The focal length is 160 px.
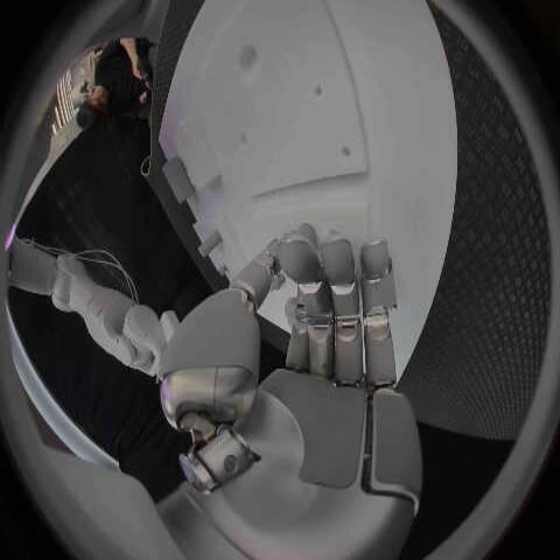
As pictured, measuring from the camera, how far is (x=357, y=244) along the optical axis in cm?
10.0

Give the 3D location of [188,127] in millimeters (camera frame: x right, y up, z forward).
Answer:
(-100, 130, 121)

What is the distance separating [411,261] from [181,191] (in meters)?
0.291

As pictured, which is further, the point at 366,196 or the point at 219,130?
the point at 219,130

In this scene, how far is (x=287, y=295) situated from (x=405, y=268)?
0.503 feet

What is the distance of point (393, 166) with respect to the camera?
0.065m

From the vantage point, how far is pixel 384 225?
0.287 ft

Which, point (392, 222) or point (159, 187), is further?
point (159, 187)

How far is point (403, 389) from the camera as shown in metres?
0.165

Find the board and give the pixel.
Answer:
(350,95)

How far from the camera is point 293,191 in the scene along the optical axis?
120 millimetres

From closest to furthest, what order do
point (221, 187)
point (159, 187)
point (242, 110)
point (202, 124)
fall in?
point (242, 110) → point (202, 124) → point (221, 187) → point (159, 187)

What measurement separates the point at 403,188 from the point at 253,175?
0.114 meters

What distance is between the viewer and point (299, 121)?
0.250ft

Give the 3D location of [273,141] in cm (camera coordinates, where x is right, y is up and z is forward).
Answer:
(-0.6, 7.8, 9.5)

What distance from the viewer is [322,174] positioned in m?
0.088

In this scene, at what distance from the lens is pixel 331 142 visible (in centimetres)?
7.3
